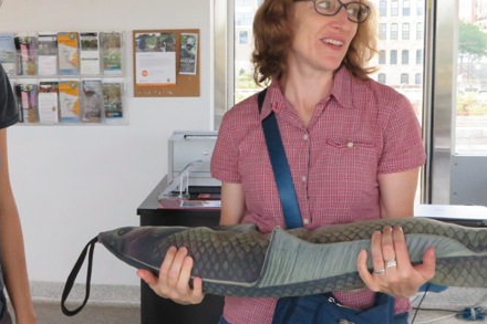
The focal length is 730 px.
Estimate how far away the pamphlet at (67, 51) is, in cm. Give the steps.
Opposite edges: (67, 32), (68, 75)
True size ≈ 26.8 cm
Size in pixels = √((68 - 67)² + (75 - 32)²) = 43 px
Distance from the camera = focal length × true size / size in pixels = 730 × 26.8 / 43 = 455.0 cm
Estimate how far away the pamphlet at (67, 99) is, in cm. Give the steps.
Opposite edges: (68, 80), (70, 122)
True size ≈ 25.9 cm
Size in pixels = √((70 - 68)² + (122 - 80)²) = 42 px
Distance from the camera = focal length × true size / size in pixels = 730 × 25.9 / 42 = 450.2 cm
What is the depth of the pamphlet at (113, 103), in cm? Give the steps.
Opposite edges: (112, 81), (113, 120)
True size ≈ 23.7 cm
Size in pixels = √((113 - 112)² + (120 - 81)²) = 39 px
Distance from the camera = focal length × true size / size in pixels = 730 × 23.7 / 39 = 443.6 cm
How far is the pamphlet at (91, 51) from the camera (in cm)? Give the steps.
Opposite edges: (89, 32), (90, 75)
True size ≈ 26.4 cm
Size in pixels = √((90 - 89)² + (75 - 32)²) = 43 px
Distance from the camera = focal length × true size / size in pixels = 730 × 26.4 / 43 = 448.2 cm
